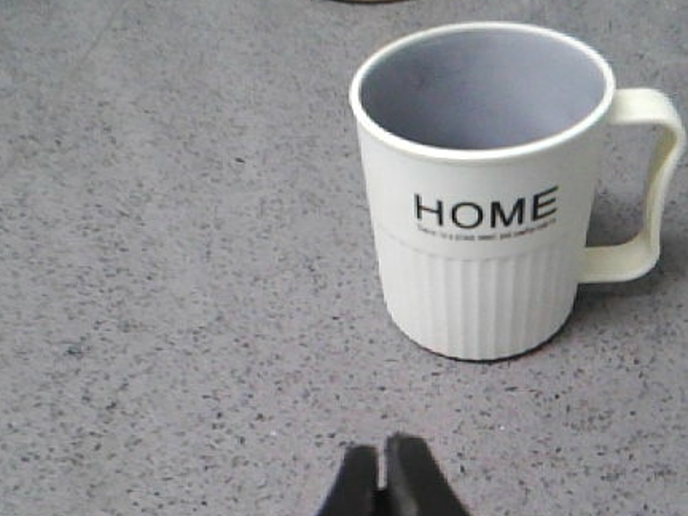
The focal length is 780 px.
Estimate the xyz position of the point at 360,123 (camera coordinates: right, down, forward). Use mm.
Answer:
(5, -42, 245)

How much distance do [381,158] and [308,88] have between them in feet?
0.707

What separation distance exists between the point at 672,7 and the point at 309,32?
0.724 feet

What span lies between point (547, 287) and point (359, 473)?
18.4 cm

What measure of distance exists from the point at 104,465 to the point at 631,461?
0.583 ft

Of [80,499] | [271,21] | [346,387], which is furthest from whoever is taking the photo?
[271,21]

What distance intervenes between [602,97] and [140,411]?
0.193m

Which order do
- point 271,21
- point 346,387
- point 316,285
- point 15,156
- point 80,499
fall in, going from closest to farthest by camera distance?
point 80,499
point 346,387
point 316,285
point 15,156
point 271,21

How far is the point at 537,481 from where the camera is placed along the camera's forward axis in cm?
25.0

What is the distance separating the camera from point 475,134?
1.011 feet

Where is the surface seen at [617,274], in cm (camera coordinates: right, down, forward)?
(10.5, 0.6, 29.8)

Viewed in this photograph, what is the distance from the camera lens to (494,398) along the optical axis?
27.7 centimetres

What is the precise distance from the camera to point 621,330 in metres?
0.294

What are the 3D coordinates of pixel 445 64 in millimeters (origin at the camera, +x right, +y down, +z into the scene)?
(37, -70, 287)

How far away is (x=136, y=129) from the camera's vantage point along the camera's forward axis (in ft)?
1.414

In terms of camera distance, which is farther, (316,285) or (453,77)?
(316,285)

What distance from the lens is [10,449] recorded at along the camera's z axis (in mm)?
282

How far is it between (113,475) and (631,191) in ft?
0.813

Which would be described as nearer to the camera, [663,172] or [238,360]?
[663,172]

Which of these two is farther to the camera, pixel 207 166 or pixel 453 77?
pixel 207 166

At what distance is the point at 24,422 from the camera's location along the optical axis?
291 mm

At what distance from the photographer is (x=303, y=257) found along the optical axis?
342 millimetres

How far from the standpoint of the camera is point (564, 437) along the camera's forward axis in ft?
0.858
